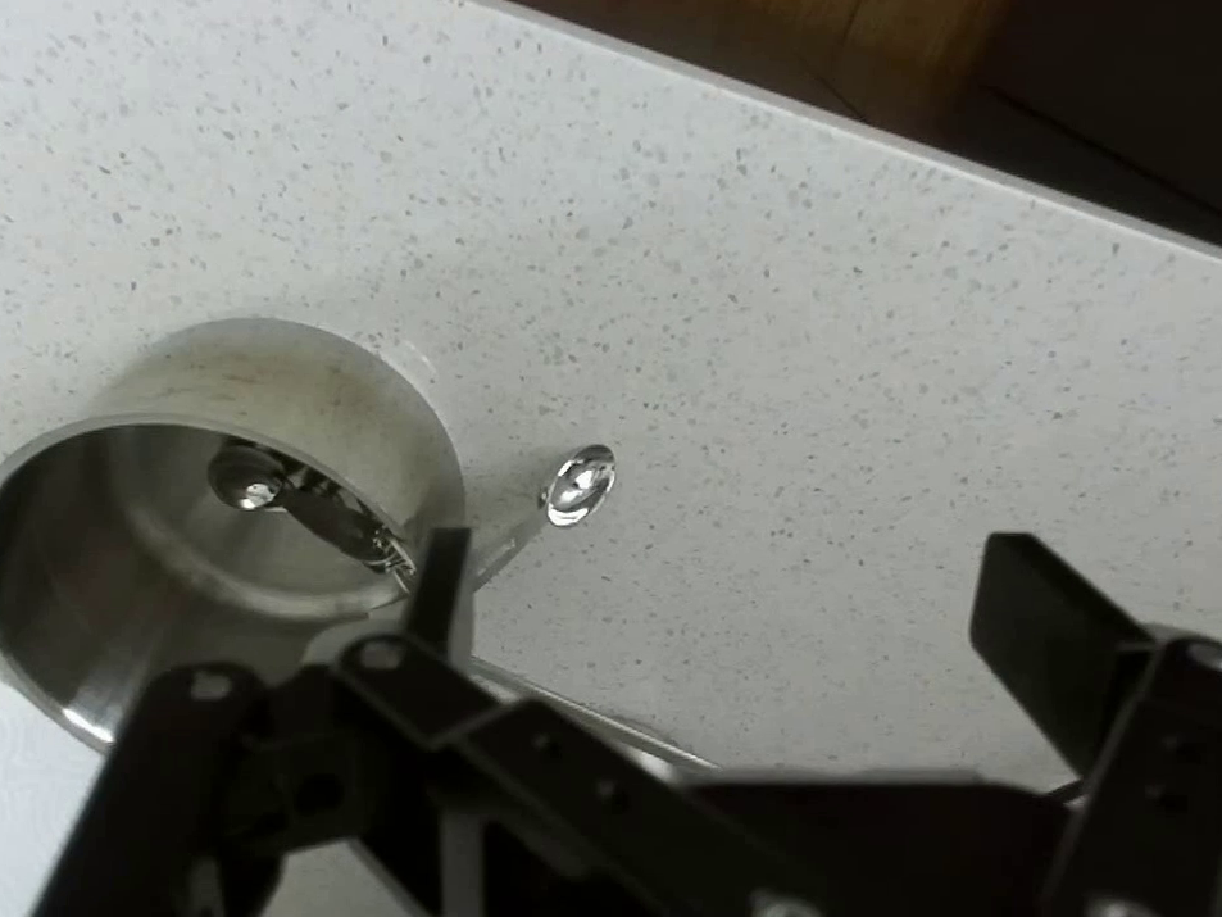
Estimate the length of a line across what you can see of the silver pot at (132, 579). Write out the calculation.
True span: about 18.1 cm
Opposite edges: (5, 662), (407, 382)
Span in pixels = sqrt((407 - 5)^2 + (662 - 382)^2) = 490 px
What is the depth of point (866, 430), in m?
0.40
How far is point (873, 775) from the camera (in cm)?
50.3
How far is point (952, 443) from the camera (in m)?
0.40
